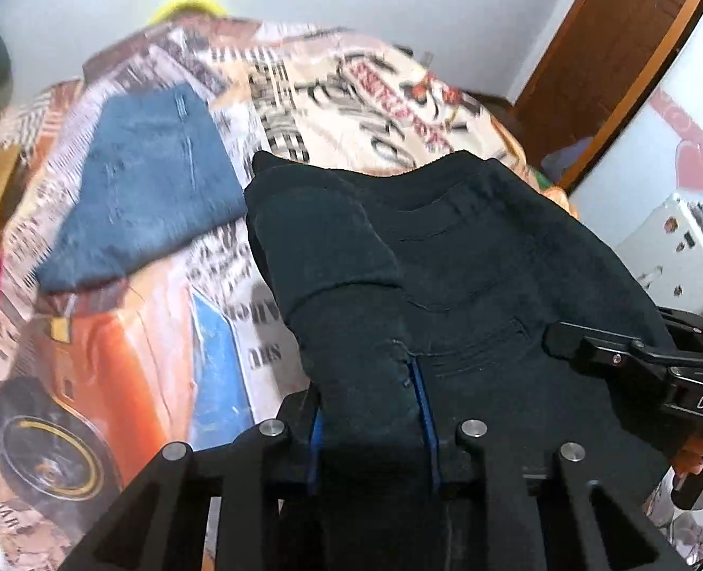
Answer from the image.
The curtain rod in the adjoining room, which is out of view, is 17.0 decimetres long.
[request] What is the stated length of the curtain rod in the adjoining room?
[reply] 17.0 decimetres
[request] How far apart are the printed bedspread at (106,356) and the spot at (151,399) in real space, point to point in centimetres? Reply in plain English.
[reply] Close to 6.7 cm.
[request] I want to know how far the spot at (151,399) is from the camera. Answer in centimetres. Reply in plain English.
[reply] 20.6 cm from the camera.
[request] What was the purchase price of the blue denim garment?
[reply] The price of the garment cannot be determined from the photo.
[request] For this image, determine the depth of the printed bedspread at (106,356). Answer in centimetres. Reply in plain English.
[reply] Close to 22.2 cm.
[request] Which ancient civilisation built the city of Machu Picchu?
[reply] Machu Picchu was built by the Inca civilisation in the fifteenth century.
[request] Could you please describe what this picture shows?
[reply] A gripper holds up a dark garment above a bed with a colourful printed cover, on which a piece of blue denim clothing lies, while a second gripper is visible at the right.
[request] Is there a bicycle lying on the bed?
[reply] No, there is not.
